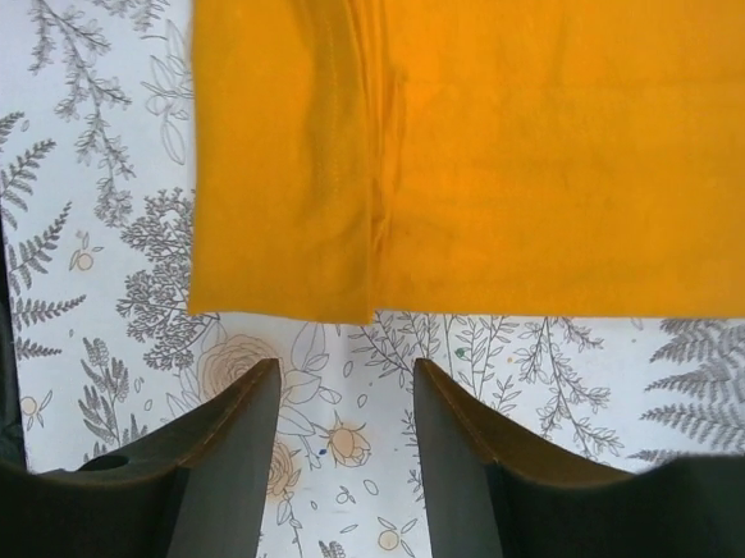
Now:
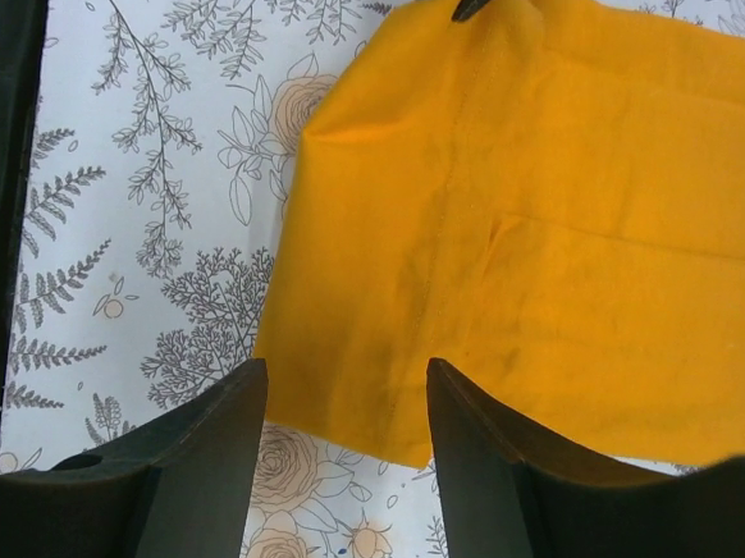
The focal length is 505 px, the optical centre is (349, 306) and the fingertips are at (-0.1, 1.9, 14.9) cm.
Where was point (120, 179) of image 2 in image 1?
[69, 146]
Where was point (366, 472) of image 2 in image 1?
[332, 376]
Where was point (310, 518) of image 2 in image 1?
[287, 425]
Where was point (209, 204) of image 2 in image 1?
[146, 152]
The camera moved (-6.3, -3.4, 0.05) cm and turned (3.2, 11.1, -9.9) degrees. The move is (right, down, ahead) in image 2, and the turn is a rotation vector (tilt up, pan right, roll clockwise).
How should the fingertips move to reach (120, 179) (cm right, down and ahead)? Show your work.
Same point in image 1: (69, 146)
Lens distortion: small
With the camera's turn undone = (69, 146) rotated by (-3.2, -11.1, 9.9) degrees = (-33, 98)
Shift in x = -33 − 120 = -153 px
Pixels from centre = -33 − 349 = -382 px
Depth = (focal length × move right − pixels from centre × move ahead) ÷ shift = (505 × (-6.3) − (-382) × 0.05) ÷ (-153) = (-3181.5 − (-19.1)) ÷ (-153) = -3162.4 ÷ (-153) = 20.7 cm
Right of the camera = (x − centre x) × depth ÷ focal length = (120 − 349) × 20.7 ÷ 505 = -9.4 cm
Down from the camera = (y − centre y) × depth ÷ focal length = (179 − 306) × 20.7 ÷ 505 = -5.2 cm
From the fingertips = (right, down, depth) − fingertips = (-9.4, -5.2, 20.7) − (-0.1, 1.9, 14.9) = (-9.3, -7.1, 5.8) cm
Would the fingertips close on that exact spot? no
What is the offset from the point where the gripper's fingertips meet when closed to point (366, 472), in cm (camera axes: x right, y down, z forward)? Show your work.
Same point in image 1: (332, 376)
Lens distortion: small
With the camera's turn undone = (332, 376) rotated by (-3.2, -11.1, 9.9) degrees = (217, 395)
Shift in x = 217 − 366 = -149 px
Pixels from centre = 217 − 349 = -132 px
Depth = (focal length × move right − pixels from centre × move ahead) ÷ shift = (505 × (-6.3) − (-132) × 0.05) ÷ (-149) = (-3181.5 − (-6.6)) ÷ (-149) = -3174.9 ÷ (-149) = 21.3 cm
Right of the camera = (x − centre x) × depth ÷ focal length = (366 − 349) × 21.3 ÷ 505 = 0.7 cm
Down from the camera = (y − centre y) × depth ÷ focal length = (472 − 306) × 21.3 ÷ 505 = 7.0 cm
From the fingertips = (right, down, depth) − fingertips = (0.7, 7.0, 21.3) − (-0.1, 1.9, 14.9) = (0.8, 5.1, 6.4) cm
Would the fingertips close on that exact spot? no
